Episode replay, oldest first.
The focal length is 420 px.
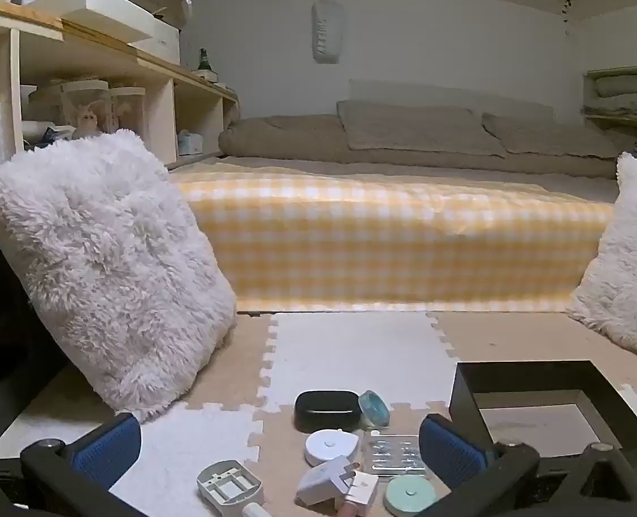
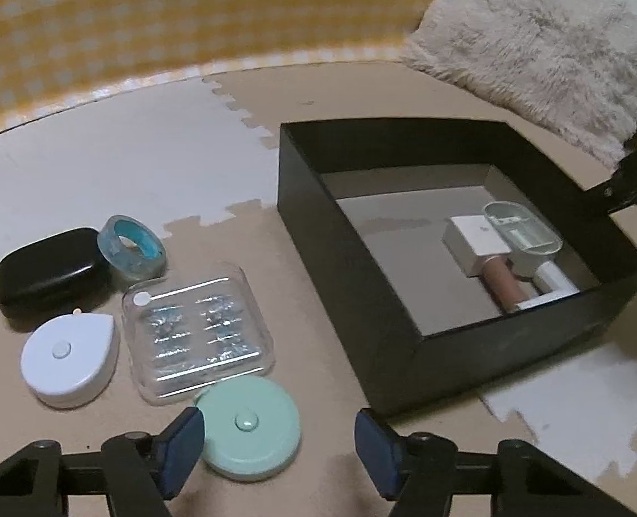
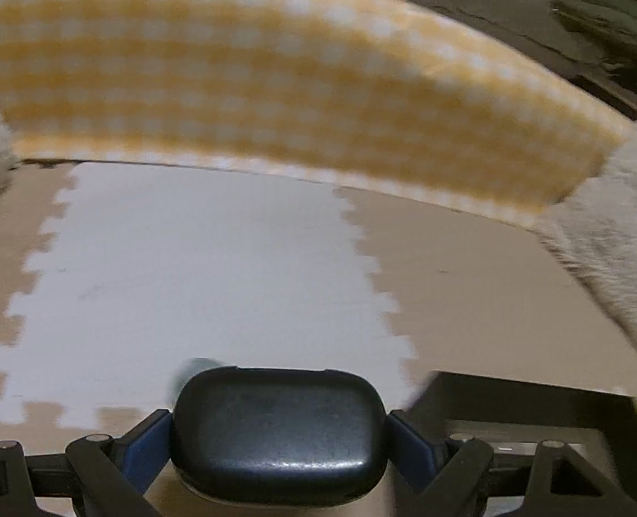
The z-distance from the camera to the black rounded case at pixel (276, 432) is 0.123 metres.
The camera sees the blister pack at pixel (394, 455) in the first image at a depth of 0.412 metres.
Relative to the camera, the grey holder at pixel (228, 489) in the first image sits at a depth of 0.349 metres.
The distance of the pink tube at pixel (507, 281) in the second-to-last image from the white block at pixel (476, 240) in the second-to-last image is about 0.035 metres.
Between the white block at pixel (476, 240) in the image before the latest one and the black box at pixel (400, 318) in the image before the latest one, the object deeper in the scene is the white block.
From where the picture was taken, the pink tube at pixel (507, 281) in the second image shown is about 0.252 metres away.
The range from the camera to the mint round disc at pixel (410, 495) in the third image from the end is 0.341 metres.
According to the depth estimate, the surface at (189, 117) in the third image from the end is 1.699 metres from the camera.
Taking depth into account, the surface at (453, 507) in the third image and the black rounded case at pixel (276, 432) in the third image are 0.069 metres apart.
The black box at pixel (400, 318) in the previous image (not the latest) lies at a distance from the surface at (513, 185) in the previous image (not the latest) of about 0.231 metres.
